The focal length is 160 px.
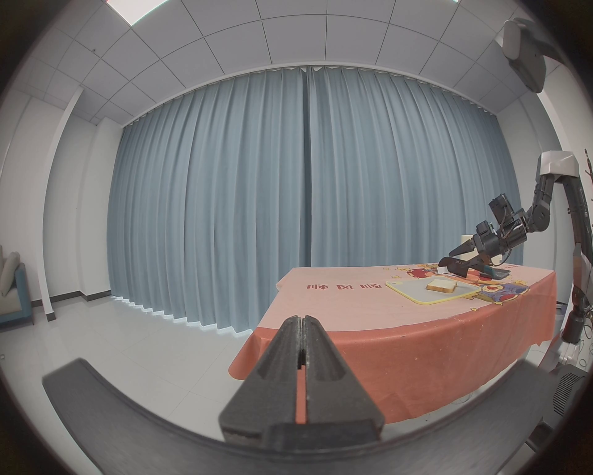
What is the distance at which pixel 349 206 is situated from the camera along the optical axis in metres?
1.294

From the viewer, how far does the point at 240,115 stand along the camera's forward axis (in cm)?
134.5

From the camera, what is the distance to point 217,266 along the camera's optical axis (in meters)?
1.358

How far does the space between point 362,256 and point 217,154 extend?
158.1cm

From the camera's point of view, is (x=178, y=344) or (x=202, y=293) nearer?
(x=178, y=344)

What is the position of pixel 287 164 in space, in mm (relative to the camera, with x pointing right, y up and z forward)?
(-77, 601, 1295)

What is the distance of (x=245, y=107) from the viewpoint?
1.332 m

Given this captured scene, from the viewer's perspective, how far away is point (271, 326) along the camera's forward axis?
259mm

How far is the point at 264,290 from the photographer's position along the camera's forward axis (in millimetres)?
1316

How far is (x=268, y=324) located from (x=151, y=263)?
76.63 inches

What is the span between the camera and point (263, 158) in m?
1.324

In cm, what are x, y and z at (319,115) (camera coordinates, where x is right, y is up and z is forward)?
(21.9, 113.1, 129.0)

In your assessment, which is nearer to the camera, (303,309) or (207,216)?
(303,309)

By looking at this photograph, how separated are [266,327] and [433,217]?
5.516 ft

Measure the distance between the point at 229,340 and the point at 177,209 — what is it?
4.396 ft

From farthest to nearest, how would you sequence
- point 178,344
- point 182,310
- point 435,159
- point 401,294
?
point 182,310 → point 435,159 → point 178,344 → point 401,294

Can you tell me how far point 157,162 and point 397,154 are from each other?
8.387ft

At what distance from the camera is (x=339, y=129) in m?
1.276

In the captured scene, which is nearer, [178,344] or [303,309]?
[303,309]

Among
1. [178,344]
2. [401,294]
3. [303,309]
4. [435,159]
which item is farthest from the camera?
[435,159]

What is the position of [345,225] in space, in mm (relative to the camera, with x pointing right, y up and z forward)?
(395, 81, 1275)

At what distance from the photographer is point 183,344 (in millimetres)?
1039

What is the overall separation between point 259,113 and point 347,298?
1.721 metres
